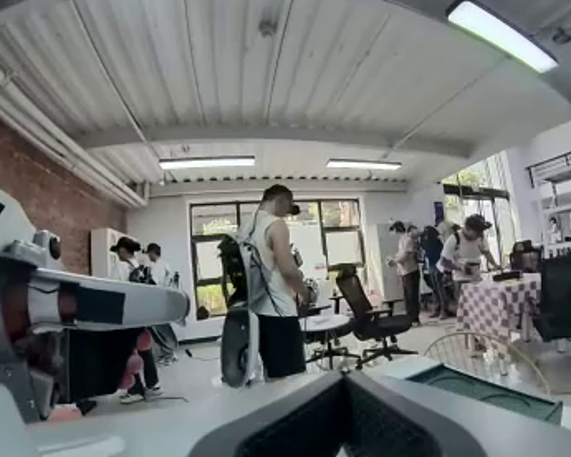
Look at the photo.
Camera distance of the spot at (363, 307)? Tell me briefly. The distance between the lens and the spot at (363, 307) is 241.1 cm.
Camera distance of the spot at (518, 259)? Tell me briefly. The distance between the lens and the spot at (518, 259) is 262.3 cm.
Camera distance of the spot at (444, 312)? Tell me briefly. The distance between the lens and the spot at (444, 312) is 331.7 cm.
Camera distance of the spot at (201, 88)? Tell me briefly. The distance between the lens and the spot at (201, 88) is 242.8 cm.
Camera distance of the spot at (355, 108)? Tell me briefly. The distance between the lens and the spot at (355, 108) is 280.0 cm.
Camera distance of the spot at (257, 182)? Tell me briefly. The distance between the lens and the spot at (257, 182) is 496.6 cm.
